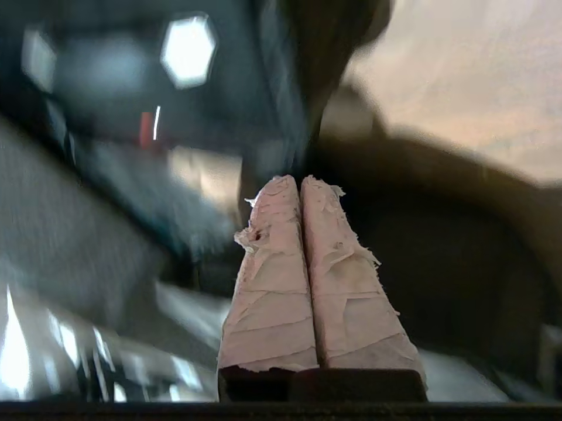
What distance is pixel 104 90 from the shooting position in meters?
0.331

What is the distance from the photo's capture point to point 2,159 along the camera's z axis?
2.011ft

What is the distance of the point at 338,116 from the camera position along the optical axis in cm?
46.7

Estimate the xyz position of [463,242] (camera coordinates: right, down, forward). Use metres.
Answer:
(0.218, 0.039, 0.459)

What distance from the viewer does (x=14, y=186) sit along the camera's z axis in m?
0.626

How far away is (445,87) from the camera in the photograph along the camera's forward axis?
1.256ft

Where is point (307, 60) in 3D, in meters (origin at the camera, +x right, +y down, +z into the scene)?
(0.017, -0.096, 0.242)

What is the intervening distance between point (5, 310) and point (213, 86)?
598 millimetres

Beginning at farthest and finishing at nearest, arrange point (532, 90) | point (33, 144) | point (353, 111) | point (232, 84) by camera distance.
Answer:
point (33, 144)
point (353, 111)
point (532, 90)
point (232, 84)

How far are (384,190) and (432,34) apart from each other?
0.775 ft

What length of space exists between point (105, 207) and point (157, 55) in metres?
0.560

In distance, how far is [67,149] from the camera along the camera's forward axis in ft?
2.289

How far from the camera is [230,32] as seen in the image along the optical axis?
0.233m

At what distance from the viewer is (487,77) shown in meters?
0.360

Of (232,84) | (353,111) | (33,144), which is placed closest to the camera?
(232,84)

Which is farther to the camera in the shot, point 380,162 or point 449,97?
point 380,162

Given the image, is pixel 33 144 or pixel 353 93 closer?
pixel 353 93

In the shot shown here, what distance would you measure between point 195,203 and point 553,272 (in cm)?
63.2

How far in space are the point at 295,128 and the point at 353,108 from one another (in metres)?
0.197

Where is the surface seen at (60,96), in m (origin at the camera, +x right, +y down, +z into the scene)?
(-0.219, -0.114, 0.366)

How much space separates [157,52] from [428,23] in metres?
0.236

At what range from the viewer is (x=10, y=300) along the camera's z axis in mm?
622

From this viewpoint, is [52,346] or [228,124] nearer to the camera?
[228,124]
